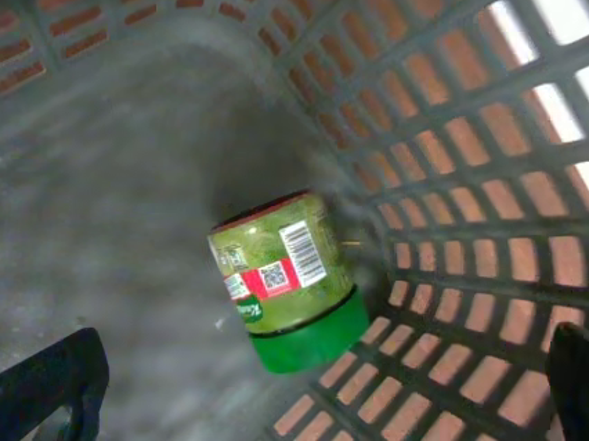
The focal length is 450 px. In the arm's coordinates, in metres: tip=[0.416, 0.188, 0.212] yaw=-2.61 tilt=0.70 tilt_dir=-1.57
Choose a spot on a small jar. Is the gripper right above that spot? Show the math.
Small jar: pixel (281, 275)
Spot straight below the gripper: (202, 287)
Error right in the image ≈ 0.027 m
Error up in the image ≈ 0.010 m
Image right, in the arm's axes = (cos(yaw), sin(yaw)) = (cos(-2.61), sin(-2.61)) = (-0.862, -0.507)
Image up, in the arm's axes = (-sin(yaw), cos(yaw)) = (0.507, -0.862)
Move = error right * image right + error up * image up = 0.027 * (-0.862, -0.507) + 0.010 * (0.507, -0.862) = (-0.018, -0.022) m
Target = tip + move = (0.416, 0.188) + (-0.018, -0.022) = (0.398, 0.166) m
Length of the move = sqrt((-0.018)^2 + (-0.022)^2) = 0.028 m
Lined up (within 0.02 m)? 0.028 >= 0.02, so no
